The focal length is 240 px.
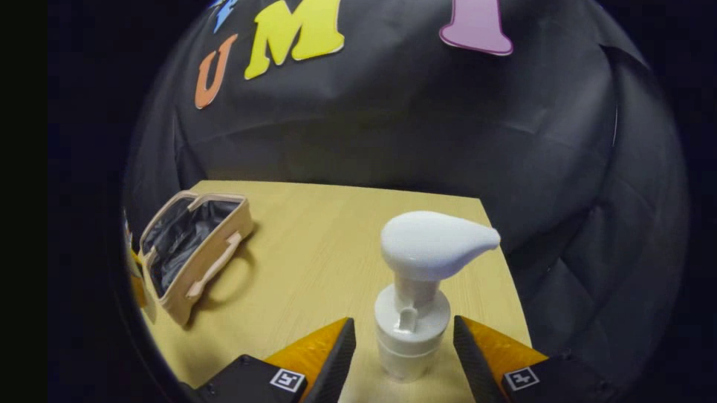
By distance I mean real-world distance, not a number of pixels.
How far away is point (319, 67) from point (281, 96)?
0.14 meters

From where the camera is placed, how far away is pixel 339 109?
594 millimetres

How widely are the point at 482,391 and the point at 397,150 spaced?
0.61 metres

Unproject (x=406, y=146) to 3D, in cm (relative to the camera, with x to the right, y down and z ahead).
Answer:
(11.8, -16.5, 61.2)

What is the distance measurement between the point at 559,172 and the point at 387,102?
532 millimetres

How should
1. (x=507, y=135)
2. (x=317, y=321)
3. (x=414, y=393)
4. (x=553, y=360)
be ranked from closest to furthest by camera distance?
(x=553, y=360), (x=414, y=393), (x=317, y=321), (x=507, y=135)

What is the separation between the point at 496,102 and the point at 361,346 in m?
0.64

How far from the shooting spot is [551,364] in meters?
0.05

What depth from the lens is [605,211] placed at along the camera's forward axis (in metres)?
0.48

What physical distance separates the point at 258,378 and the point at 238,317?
0.28m

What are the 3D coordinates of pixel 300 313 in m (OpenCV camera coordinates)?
(-0.085, 0.166, 0.293)

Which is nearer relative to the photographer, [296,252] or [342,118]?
[296,252]

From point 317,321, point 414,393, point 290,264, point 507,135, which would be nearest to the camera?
point 414,393

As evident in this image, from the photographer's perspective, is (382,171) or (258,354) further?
(382,171)

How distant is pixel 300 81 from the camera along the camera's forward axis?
22.49 inches

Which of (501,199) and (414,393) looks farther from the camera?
(501,199)

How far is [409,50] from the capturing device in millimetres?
484

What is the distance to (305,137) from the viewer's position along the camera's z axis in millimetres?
655

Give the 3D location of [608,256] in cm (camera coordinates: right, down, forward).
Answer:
(77.2, 15.9, 44.0)

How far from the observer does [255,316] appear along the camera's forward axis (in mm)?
288

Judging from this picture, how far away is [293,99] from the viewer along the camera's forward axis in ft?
1.98

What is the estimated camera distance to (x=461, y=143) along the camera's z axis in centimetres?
57.4

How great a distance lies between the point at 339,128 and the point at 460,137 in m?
0.31
